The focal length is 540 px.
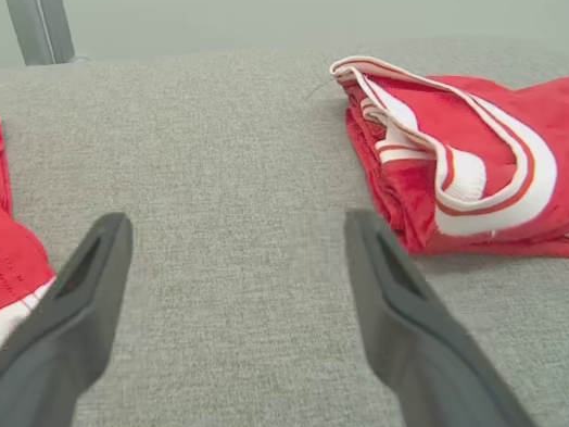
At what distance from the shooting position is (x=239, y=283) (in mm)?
231

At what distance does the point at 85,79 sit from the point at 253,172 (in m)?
0.19

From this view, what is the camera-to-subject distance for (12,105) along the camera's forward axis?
347mm

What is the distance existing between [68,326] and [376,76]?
0.931ft

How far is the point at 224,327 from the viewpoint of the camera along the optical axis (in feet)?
0.70

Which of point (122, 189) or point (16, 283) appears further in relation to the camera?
point (122, 189)

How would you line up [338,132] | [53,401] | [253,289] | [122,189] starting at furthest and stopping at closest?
[338,132] → [122,189] → [253,289] → [53,401]

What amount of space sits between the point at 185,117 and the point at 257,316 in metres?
0.16

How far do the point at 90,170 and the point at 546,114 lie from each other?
24.3cm

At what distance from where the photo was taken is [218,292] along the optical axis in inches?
8.91

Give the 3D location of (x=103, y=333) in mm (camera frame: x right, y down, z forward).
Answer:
(-29, 19, 84)

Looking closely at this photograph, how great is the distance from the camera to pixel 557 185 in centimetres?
24.3

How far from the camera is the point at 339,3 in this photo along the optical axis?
2.487 feet

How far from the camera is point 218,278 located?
0.23m

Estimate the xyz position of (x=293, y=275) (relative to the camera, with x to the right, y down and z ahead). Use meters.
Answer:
(0.003, 0.027, 0.236)

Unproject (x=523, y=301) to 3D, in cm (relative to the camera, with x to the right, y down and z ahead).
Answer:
(9.6, 3.6, 23.5)

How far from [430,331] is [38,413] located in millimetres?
56

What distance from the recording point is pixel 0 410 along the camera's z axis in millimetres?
64

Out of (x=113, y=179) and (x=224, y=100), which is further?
(x=224, y=100)

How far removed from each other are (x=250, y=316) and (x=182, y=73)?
0.792 feet

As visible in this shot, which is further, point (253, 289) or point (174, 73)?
point (174, 73)

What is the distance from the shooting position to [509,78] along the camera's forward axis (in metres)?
0.40

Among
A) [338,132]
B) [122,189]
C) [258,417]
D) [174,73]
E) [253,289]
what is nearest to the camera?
[258,417]
